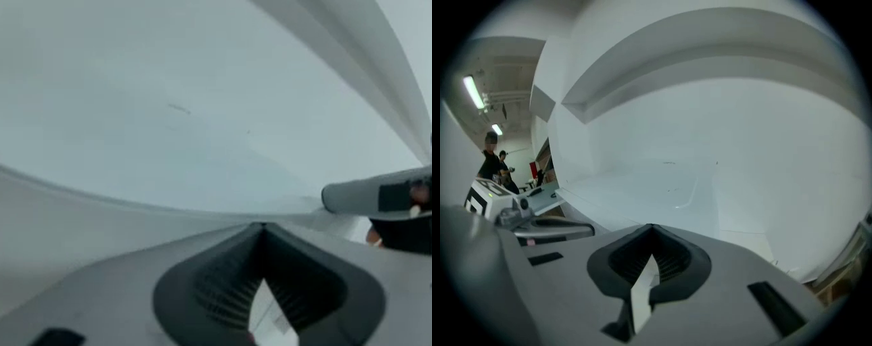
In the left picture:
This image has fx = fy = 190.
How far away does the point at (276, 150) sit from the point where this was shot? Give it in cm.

50.7

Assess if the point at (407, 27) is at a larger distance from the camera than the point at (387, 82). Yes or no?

No

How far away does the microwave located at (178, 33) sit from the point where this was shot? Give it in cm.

31.5

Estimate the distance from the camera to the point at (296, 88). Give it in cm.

45.1

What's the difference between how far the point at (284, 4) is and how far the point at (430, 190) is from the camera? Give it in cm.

25.9

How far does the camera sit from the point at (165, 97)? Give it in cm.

36.2

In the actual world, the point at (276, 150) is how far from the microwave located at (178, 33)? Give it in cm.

37.5

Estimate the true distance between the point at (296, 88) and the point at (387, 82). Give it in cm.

59.1

